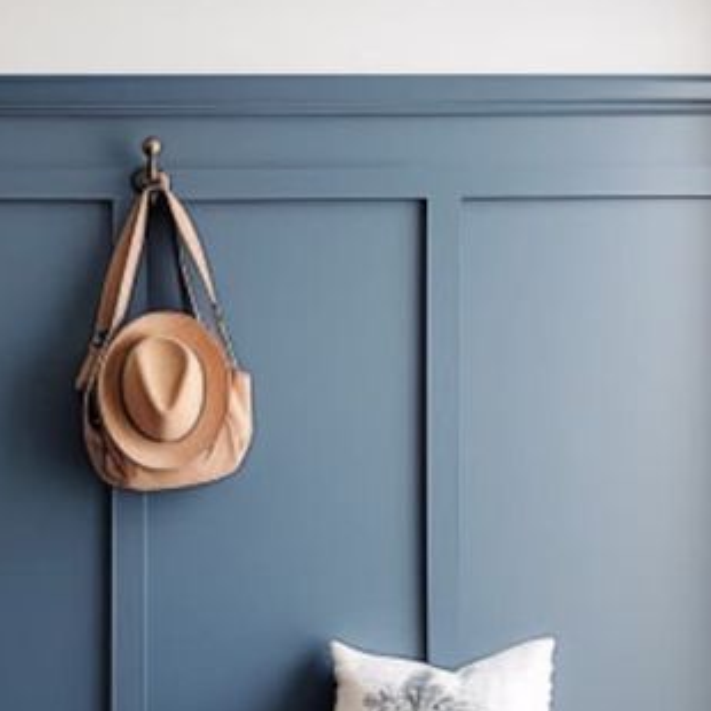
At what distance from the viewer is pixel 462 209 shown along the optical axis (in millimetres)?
3478

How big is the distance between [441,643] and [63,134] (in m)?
1.32

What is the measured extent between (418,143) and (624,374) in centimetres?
65

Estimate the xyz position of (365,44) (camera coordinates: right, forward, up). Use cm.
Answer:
(2, 346, 65)

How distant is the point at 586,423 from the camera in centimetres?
351

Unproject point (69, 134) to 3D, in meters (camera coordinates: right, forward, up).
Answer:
(-0.59, 3.38, 0.46)

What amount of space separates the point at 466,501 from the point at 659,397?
0.46 metres

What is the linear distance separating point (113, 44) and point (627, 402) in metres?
1.31

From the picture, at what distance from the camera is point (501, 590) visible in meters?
3.48

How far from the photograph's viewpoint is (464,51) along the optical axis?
3.48 m

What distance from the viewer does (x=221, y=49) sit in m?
3.42

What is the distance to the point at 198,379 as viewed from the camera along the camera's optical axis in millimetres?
3224

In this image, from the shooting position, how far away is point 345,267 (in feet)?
11.3

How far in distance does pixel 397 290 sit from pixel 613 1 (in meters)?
0.76

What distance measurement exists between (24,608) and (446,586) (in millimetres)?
876

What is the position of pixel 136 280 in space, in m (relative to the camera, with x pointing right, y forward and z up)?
(-0.46, 3.40, 0.16)

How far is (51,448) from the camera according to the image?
11.0 ft

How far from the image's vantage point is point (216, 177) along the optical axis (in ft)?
11.2
